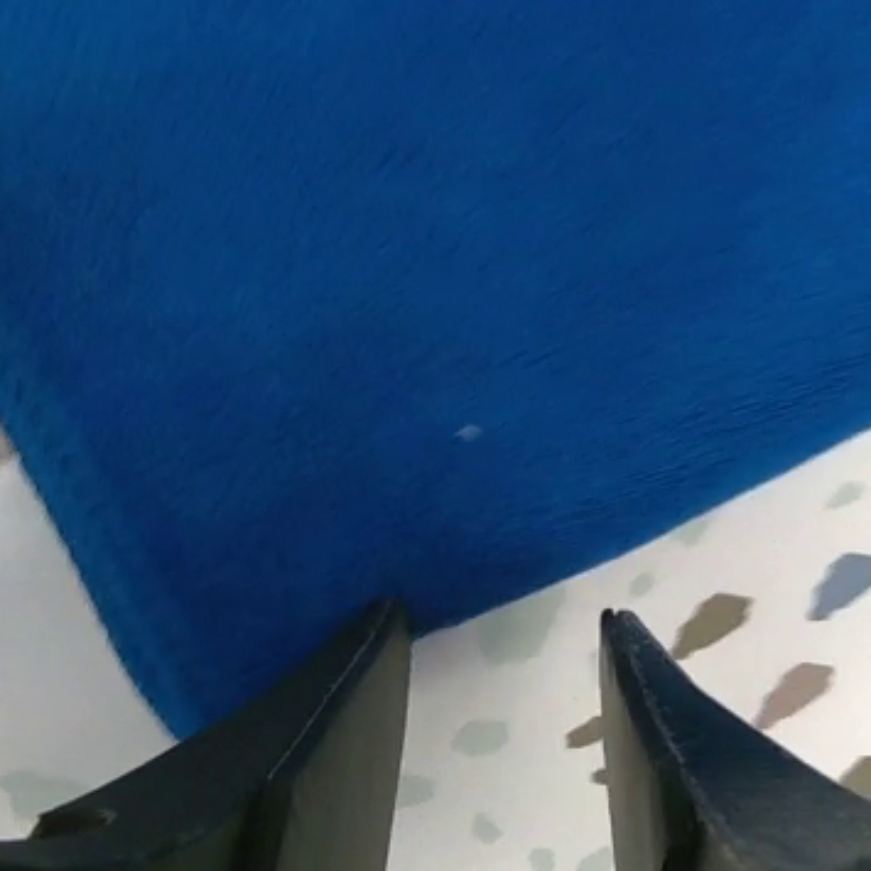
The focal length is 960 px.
What is the depth gap between the gripper fingertips and the blue cloth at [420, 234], along the approach direction only? -> 3.8 centimetres.
What is the lateral distance, with direction, from the gripper tips to the blue cloth? -> Left by 1.1 centimetres.
